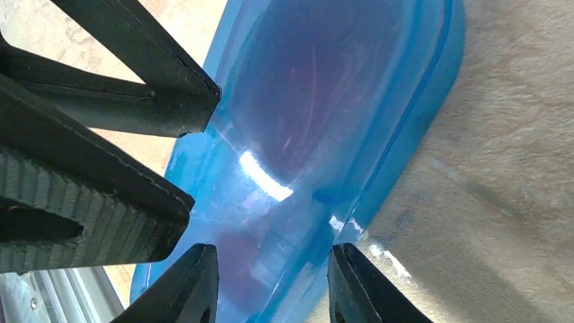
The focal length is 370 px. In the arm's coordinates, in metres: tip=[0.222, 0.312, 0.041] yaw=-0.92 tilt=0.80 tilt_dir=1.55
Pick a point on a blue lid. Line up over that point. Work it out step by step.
Blue lid: at (333, 59)
Where the gripper would land: (323, 243)
Gap right in the image ~ 0.003 m
Gap up in the image ~ 0.057 m
Image right, in the arm's axes = (cos(yaw), sin(yaw)) = (cos(-0.92), sin(-0.92)) = (0.606, -0.796)
Image up, in the arm's axes = (-sin(yaw), cos(yaw)) = (0.796, 0.606)
Move = gap right * image right + gap up * image up = 0.003 * (0.606, -0.796) + 0.057 * (0.796, 0.606) = (0.047, 0.032) m
Goal = tip + move = (0.222, 0.312) + (0.047, 0.032) = (0.269, 0.344) m
Distance to move = sqrt(0.047**2 + 0.032**2) = 0.057 m
Lined up before the move (within 0.02 m)? 0.057 >= 0.02, so no
